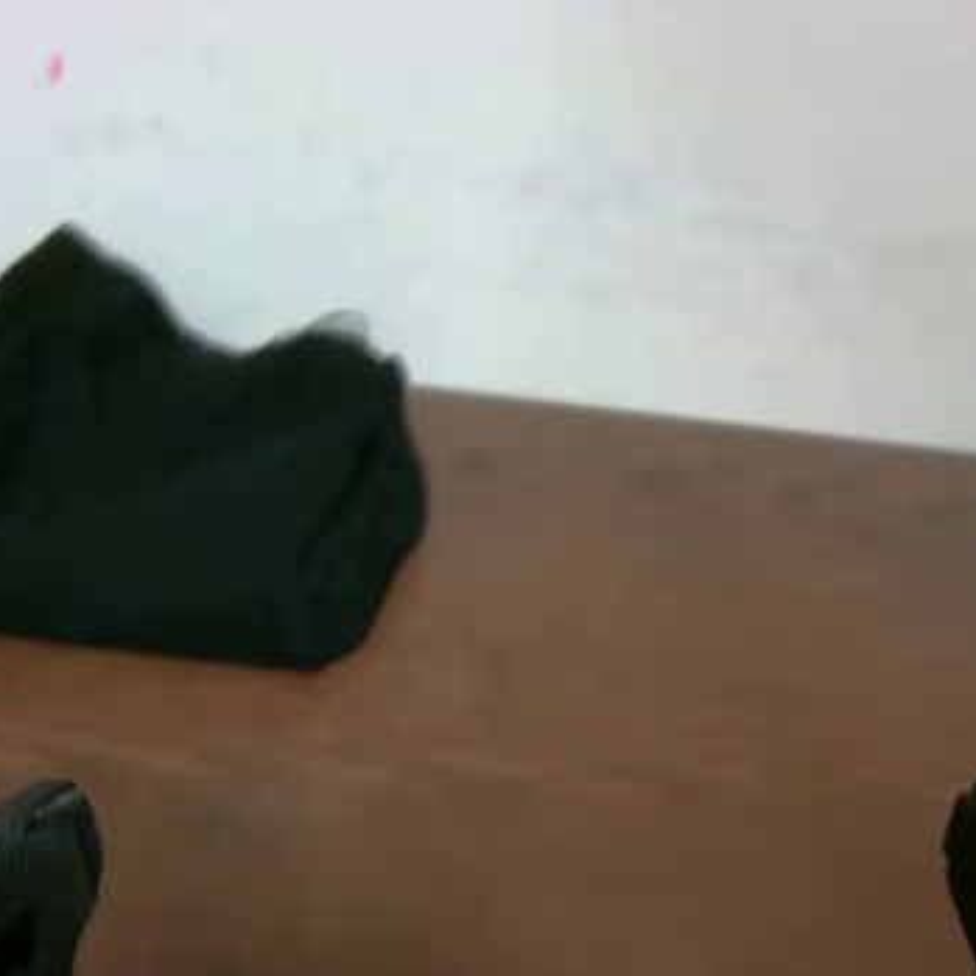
Distance from the jaw tips to the dark garment at (32,471) along the approach axis?
Options: 15 centimeters | 21 centimeters | 43 centimeters | 30 centimeters
=> 30 centimeters
Identify whether the dark garment at (32,471) is left or right of the gripper in the image.
Options: right | left
=> left
